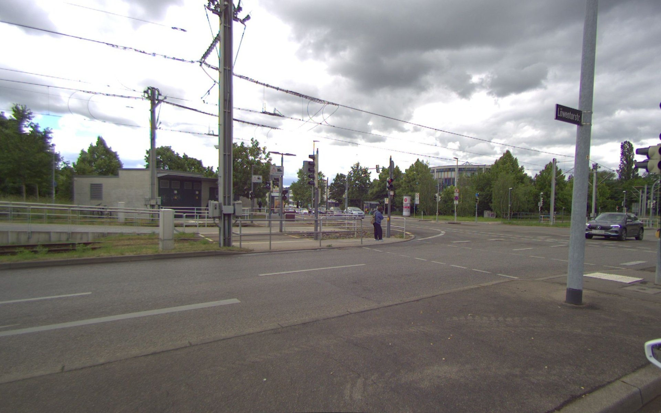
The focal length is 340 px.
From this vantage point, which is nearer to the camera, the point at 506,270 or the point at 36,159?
the point at 506,270

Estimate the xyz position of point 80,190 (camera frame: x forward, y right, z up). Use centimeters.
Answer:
(2867, -2139, 149)

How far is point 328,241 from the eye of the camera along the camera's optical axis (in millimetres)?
13505

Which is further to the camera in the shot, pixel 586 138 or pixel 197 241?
pixel 197 241

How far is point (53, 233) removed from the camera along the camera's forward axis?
13244 millimetres

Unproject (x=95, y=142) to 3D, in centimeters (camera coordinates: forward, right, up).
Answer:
(4145, -2901, 786)

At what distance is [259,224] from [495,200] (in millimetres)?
45937

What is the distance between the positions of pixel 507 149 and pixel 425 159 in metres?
18.2

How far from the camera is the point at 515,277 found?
675cm

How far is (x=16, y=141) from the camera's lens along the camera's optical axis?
81.2 ft

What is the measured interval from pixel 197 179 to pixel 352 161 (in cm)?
4957

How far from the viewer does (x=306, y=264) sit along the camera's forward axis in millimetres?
8452

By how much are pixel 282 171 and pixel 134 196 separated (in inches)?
625

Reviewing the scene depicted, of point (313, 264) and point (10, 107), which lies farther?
point (10, 107)

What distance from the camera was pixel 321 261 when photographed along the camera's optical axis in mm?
8976

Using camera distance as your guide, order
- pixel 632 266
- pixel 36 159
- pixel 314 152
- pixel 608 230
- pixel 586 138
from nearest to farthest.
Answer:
pixel 586 138
pixel 632 266
pixel 314 152
pixel 608 230
pixel 36 159

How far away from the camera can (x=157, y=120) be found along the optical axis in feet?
65.1

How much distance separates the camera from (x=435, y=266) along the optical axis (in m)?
8.49

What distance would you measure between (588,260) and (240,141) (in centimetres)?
2796

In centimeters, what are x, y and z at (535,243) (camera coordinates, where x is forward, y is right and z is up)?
(1457, 870, -144)

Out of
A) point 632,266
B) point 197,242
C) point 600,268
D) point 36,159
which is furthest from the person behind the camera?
point 36,159

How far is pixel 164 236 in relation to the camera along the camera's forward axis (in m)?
10.1

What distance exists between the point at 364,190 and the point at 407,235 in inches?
2438
